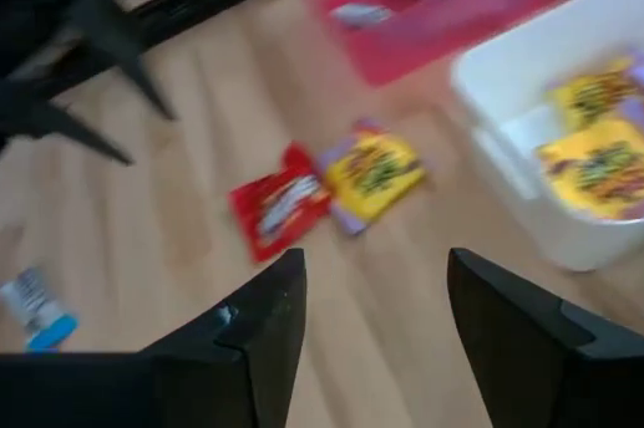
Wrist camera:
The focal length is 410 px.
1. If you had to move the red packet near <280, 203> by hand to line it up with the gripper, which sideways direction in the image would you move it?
Right.
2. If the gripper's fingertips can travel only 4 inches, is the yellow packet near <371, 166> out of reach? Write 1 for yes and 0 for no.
1
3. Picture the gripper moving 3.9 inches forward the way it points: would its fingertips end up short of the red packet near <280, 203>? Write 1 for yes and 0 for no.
1
